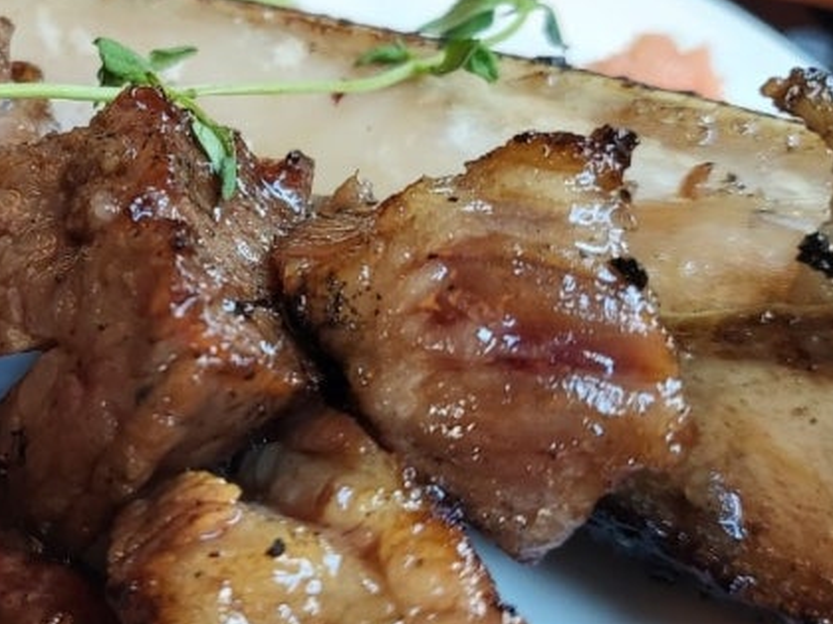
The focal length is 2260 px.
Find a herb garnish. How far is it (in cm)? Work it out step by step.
Pixel: (469, 34)
Edge pixels: (365, 66), (544, 2)
Size in pixels = sqrt((544 - 365)^2 + (66 - 2)^2) = 190 px
Physical size: about 2.0 cm
Distance = focal length * physical size / size in pixels = 2260 * 2.0 / 190 = 23.8 cm
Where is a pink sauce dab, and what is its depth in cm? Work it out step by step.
Pixel: (663, 66)
Edge pixels: (590, 64), (720, 76)
Size in pixels = sqrt((720 - 590)^2 + (76 - 64)^2) = 131 px
Physical size: about 1.6 cm
Distance = focal length * physical size / size in pixels = 2260 * 1.6 / 131 = 27.6 cm
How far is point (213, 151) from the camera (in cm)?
20.1
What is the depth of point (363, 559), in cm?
18.4
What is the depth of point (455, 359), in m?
0.191
